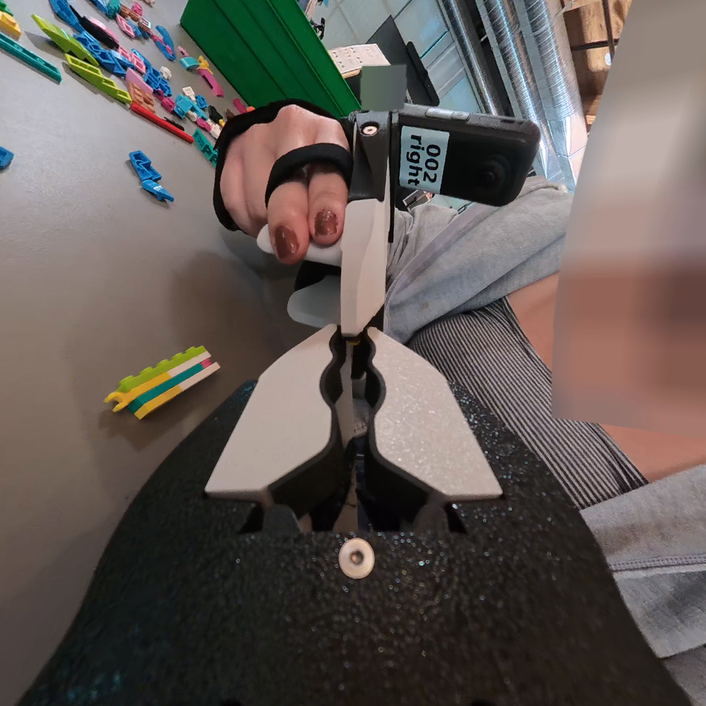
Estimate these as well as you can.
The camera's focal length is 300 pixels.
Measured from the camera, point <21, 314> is 9.9cm away.
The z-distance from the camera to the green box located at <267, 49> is 39.4cm.
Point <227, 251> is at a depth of 21.2cm.
